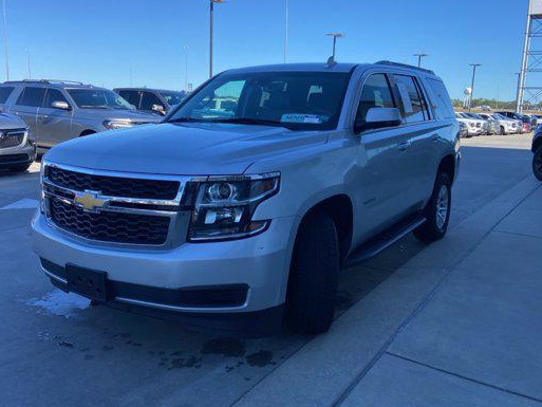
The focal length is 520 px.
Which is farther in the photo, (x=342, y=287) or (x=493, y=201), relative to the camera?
(x=493, y=201)

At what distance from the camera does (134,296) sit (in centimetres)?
285

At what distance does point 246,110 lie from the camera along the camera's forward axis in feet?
13.8

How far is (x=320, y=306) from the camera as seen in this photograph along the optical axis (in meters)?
3.28

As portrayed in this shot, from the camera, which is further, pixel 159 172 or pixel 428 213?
pixel 428 213

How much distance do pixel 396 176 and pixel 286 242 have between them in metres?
1.89

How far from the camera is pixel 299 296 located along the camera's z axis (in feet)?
10.6

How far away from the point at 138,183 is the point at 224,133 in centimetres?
84

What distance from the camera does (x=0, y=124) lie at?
31.4 ft

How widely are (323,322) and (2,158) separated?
8.38 m

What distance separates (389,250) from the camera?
18.6ft

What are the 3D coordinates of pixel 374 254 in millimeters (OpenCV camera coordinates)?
(797, 389, 3978)

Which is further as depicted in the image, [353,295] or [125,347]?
[353,295]

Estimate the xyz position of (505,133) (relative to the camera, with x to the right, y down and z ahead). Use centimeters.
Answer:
(1784, -531, 3907)

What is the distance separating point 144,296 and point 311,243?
1.03m

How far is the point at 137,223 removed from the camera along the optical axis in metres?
2.85

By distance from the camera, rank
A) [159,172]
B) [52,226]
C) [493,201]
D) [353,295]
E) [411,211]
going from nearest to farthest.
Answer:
[159,172] → [52,226] → [353,295] → [411,211] → [493,201]

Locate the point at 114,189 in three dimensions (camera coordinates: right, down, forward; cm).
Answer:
(-87, -8, 288)

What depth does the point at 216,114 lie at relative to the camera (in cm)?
429

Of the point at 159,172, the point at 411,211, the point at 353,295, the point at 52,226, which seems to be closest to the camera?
the point at 159,172

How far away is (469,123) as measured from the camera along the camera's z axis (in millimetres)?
31517

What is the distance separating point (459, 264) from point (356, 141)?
2.14 meters

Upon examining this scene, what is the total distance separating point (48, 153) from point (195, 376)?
171 cm
